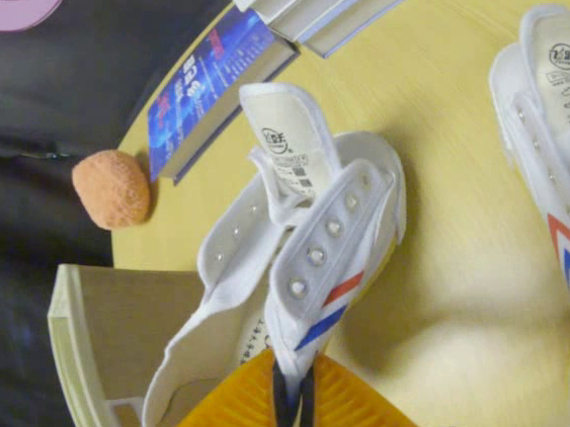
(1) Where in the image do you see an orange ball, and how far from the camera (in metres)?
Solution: (111,187), 0.453 meters
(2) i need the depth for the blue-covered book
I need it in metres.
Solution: Around 0.362 meters.
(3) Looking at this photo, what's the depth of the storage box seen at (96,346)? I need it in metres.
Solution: Somewhere near 0.175 meters.
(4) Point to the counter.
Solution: (451,152)
